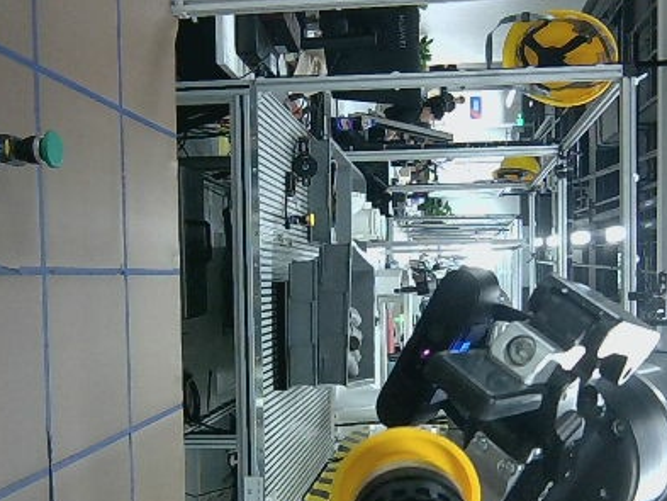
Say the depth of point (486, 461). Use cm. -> Approximately 26.4 cm
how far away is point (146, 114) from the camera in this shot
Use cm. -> Approximately 129.0 cm
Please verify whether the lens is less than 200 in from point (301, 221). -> Yes
